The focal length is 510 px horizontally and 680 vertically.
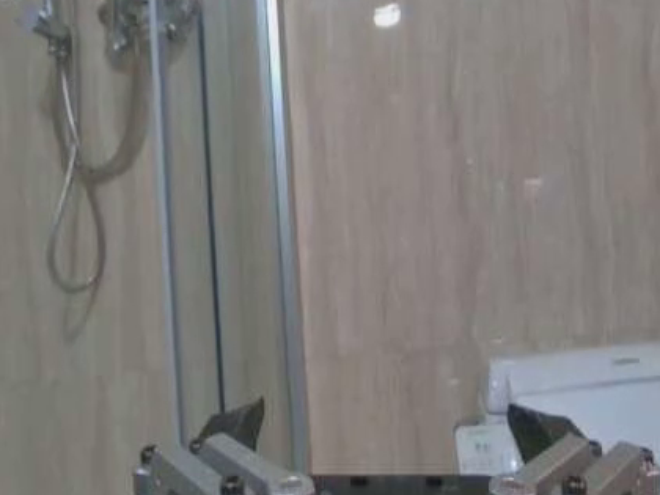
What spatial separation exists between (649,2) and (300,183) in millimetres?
743

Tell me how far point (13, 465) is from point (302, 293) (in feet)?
2.20

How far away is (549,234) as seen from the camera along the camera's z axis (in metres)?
0.95

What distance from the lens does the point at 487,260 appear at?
0.97m

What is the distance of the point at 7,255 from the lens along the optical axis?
1.13 meters

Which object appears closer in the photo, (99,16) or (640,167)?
(640,167)

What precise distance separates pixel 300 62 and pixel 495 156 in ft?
1.39

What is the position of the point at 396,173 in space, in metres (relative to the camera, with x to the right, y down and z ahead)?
(0.135, -0.110, 1.012)

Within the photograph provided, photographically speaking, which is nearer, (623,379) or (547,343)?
(623,379)

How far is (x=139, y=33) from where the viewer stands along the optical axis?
1091 millimetres

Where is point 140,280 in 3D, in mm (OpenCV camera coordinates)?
(-393, 53, 1078)

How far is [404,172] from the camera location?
3.313 ft

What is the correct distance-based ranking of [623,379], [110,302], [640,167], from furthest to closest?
[110,302] → [640,167] → [623,379]

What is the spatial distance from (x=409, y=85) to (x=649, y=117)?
47.1cm

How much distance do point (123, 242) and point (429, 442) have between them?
0.70 meters

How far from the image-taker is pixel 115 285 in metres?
1.09

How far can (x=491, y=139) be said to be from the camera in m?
0.98

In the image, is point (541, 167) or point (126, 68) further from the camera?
point (126, 68)

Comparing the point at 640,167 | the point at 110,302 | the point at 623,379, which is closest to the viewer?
the point at 623,379

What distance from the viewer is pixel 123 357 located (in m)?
1.07

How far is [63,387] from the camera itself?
1.09 m

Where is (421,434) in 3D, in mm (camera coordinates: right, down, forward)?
(180, 276, 969)

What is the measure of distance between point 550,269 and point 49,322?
1.04m
